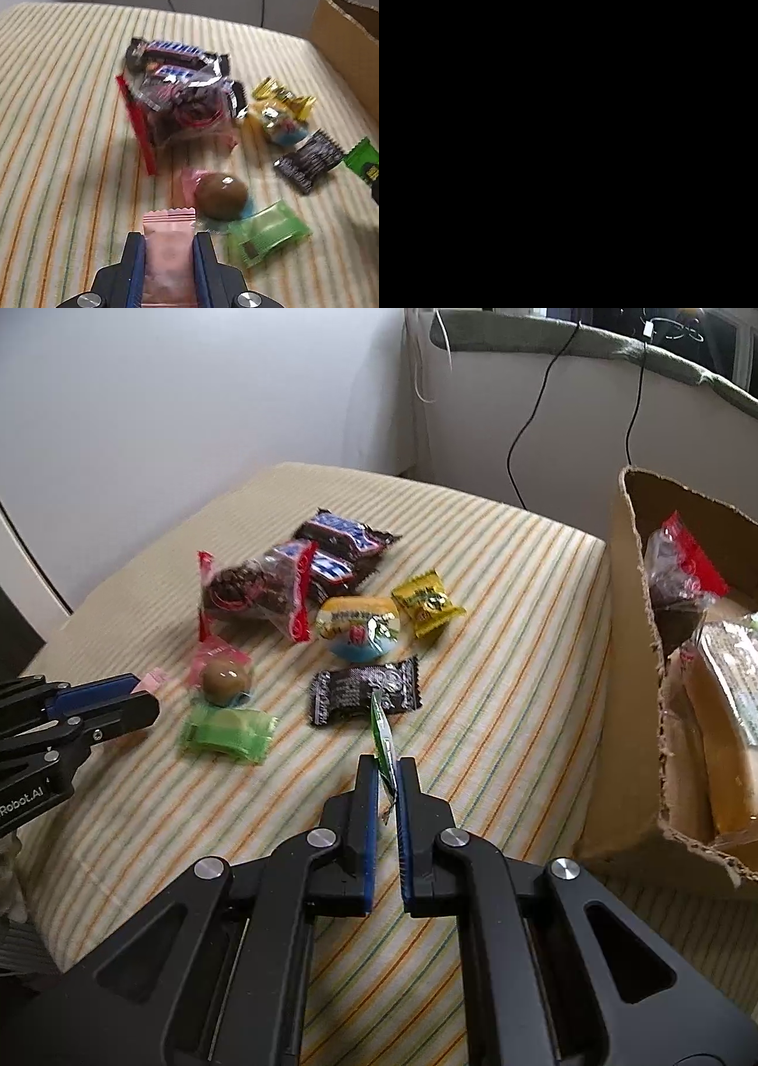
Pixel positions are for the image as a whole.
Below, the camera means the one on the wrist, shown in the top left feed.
Estimate the distance from the camera to the light green packet at (268, 235). -> 14.5 centimetres.
The cardboard box at (376, 65) is how far from the camera? -> 24.3 centimetres.
What's the depth of the surface at (13, 125) in this frame? -> 16.9 centimetres.
Can you measure the brown ball candy at (221, 194) to the light green packet at (268, 235)? -> 3.1 centimetres.
So how far away from us is the brown ball candy at (221, 194) in this picture? -> 15.2 centimetres.
How far is the pink snack packet at (170, 266) to the cardboard box at (376, 65)? -> 25.8 centimetres.
How far does the pink snack packet at (170, 266) lie from the point of view of this shot? -> 11.3 centimetres.
Which sits closer to the camera, the surface at (152, 158) or the surface at (86, 104), in this frame? -> The surface at (152, 158).
